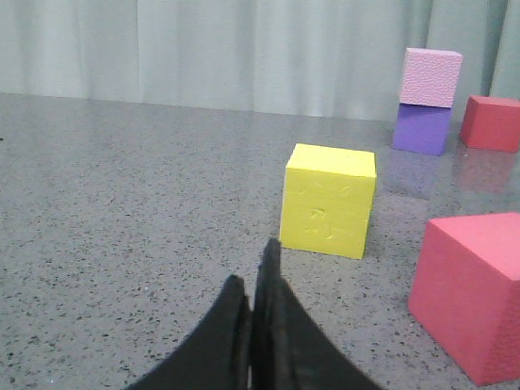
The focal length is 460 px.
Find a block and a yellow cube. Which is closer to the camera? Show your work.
Block: at (484, 297), depth ≈ 21.3 cm
Yellow cube: at (330, 181), depth ≈ 30.6 cm
Comparison: 21.3 < 30.6
Closer: block
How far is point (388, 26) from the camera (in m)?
0.697
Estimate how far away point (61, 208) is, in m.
0.369
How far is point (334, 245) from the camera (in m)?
0.323
